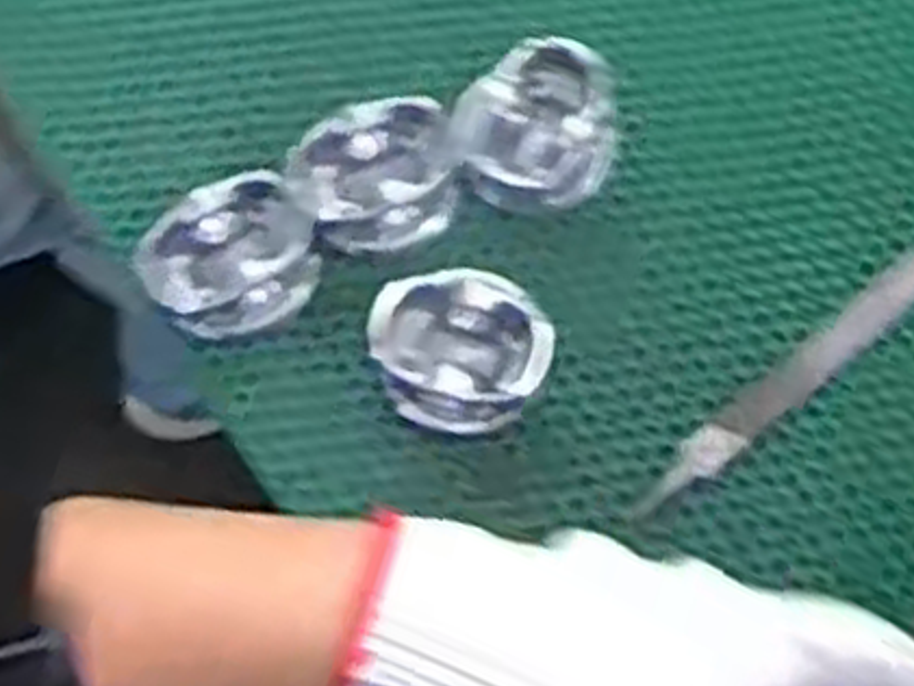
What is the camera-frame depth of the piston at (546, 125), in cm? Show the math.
Opposite edges: (535, 37), (535, 214)
Real span across the line of sight ≈ 9.4 cm
Span in pixels = 214 − 37 = 177 px
Focal length ≈ 1560 px
Depth = focal length × real span ÷ span in pixels = 1560 × 9.4 ÷ 177 = 82.8 cm
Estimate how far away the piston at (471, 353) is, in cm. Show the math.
Opposite edges: (366, 349), (555, 349)
Real span across the line of sight ≈ 9.5 cm
Span in pixels = 555 − 366 = 189 px
Depth = focal length × real span ÷ span in pixels = 1560 × 9.5 ÷ 189 = 78.4 cm
